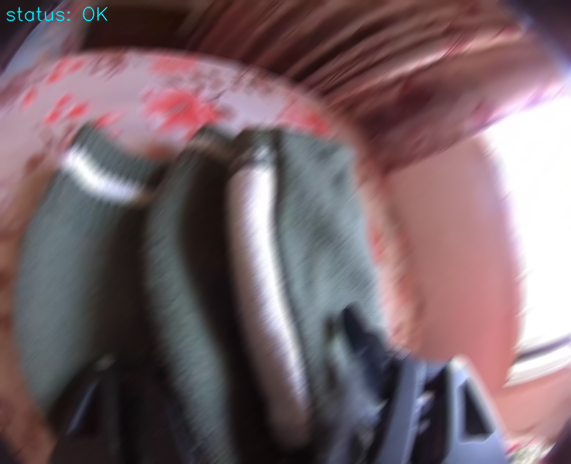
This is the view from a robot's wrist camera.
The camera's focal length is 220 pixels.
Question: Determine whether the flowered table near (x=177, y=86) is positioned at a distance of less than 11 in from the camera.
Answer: yes

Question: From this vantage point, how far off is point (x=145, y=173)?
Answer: approx. 4.4 in

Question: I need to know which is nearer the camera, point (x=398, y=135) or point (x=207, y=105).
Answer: point (x=207, y=105)

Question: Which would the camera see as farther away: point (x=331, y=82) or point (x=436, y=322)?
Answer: point (x=436, y=322)

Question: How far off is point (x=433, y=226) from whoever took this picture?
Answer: approx. 17.5 in

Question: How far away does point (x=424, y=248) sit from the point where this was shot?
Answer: approx. 18.6 in

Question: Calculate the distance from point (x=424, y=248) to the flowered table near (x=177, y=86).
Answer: approx. 23.1 in

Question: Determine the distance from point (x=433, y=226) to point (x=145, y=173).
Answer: approx. 22.3 in

